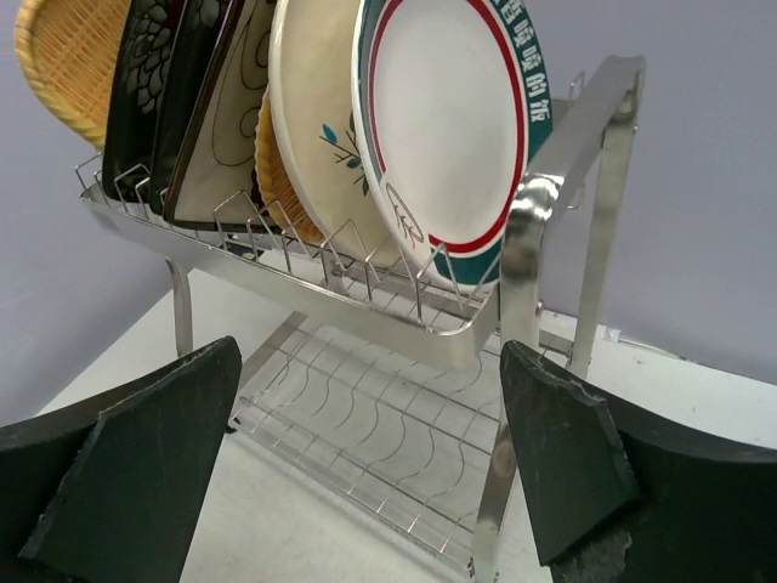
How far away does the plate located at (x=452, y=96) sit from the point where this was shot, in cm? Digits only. 29.1
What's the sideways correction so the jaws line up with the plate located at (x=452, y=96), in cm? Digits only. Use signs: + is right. 4.4
